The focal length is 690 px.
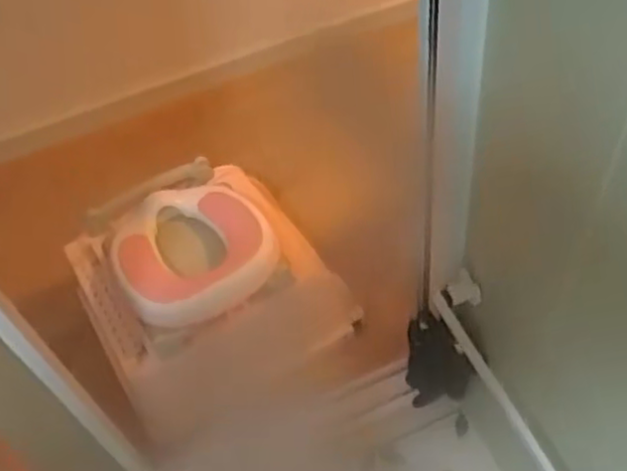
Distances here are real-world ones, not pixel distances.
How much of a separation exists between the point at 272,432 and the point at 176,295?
0.321 m

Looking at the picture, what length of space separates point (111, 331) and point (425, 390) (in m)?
0.582

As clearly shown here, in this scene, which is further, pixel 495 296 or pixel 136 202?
pixel 136 202

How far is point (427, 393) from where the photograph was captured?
1.278 metres

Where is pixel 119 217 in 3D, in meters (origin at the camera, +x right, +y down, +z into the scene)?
(-0.367, -0.035, 1.315)

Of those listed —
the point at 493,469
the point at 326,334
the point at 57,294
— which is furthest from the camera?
the point at 57,294

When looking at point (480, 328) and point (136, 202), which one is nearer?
point (480, 328)

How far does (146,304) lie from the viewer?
1162 millimetres

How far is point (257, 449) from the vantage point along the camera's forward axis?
126.7 cm

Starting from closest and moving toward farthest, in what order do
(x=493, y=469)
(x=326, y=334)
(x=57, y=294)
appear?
(x=493, y=469)
(x=326, y=334)
(x=57, y=294)

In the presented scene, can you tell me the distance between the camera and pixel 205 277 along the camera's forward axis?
47.42 inches

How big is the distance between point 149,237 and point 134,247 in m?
0.032

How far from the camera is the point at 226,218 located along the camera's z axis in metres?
1.260

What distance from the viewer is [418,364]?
1.271 meters

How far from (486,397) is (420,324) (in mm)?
286

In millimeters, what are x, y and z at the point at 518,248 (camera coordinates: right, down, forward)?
(264, 17, 880)

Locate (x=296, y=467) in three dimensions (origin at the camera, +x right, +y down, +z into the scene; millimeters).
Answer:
(-32, 430, 1279)

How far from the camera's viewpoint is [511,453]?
1.219 meters

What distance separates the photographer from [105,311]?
1.254m

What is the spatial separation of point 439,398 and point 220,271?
46.9 centimetres

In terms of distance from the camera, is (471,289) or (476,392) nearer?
(471,289)

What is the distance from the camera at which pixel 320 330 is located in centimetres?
135.2

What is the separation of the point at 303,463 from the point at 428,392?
26.8 cm
